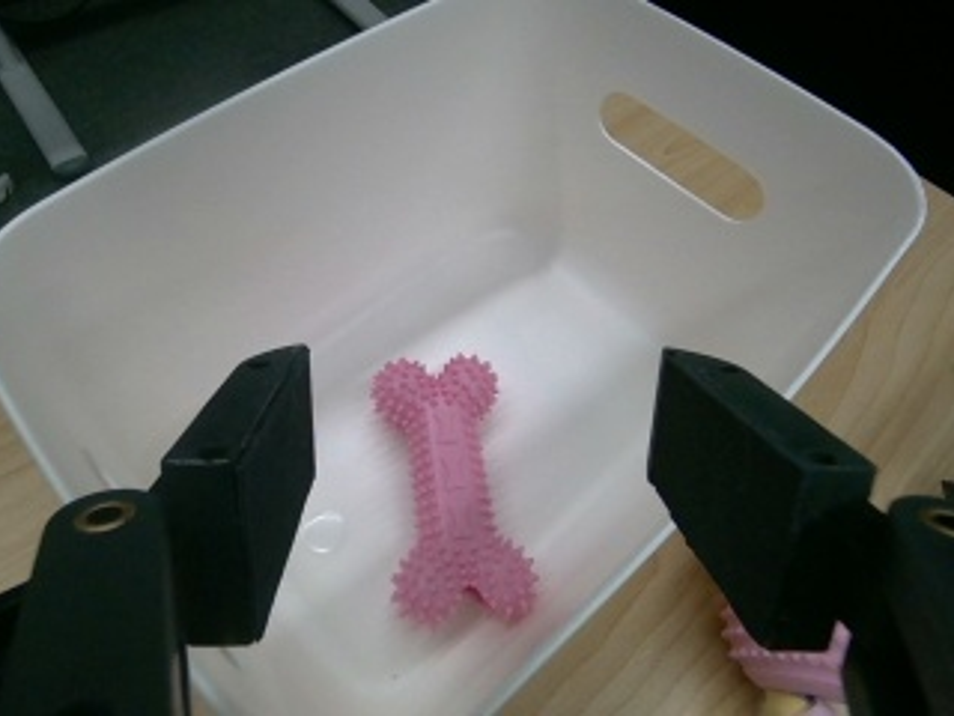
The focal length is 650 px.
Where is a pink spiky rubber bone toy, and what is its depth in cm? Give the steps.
Pixel: (460, 559)
Endpoints: (442, 370), (465, 592)
Size in the image = √((465 − 442)² + (592 − 370)²) = 223 px
Physical size ≈ 9.5 cm
Depth = focal length × physical size ÷ size in the image = 650 × 9.5 ÷ 223 = 27.7 cm
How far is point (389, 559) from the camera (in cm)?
27.9
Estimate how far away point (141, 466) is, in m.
0.265
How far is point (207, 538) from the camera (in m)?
0.072
